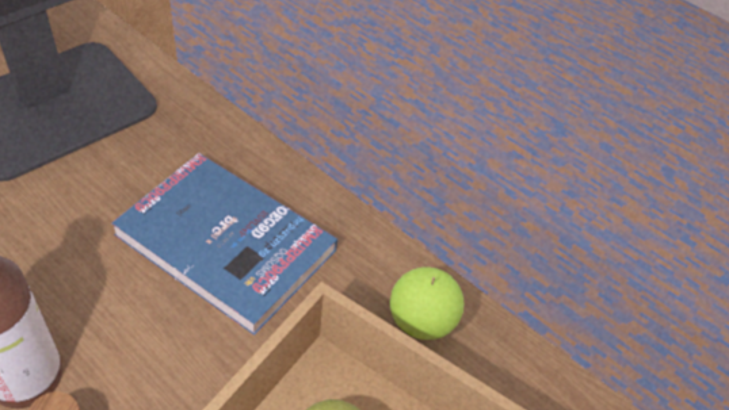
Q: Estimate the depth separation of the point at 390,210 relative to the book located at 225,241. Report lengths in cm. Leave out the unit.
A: 128.4
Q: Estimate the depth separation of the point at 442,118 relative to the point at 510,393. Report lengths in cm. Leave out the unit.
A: 160.4
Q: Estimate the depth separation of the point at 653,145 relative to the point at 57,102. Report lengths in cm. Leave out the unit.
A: 141.2
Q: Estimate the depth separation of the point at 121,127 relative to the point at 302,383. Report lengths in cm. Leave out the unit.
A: 19.3
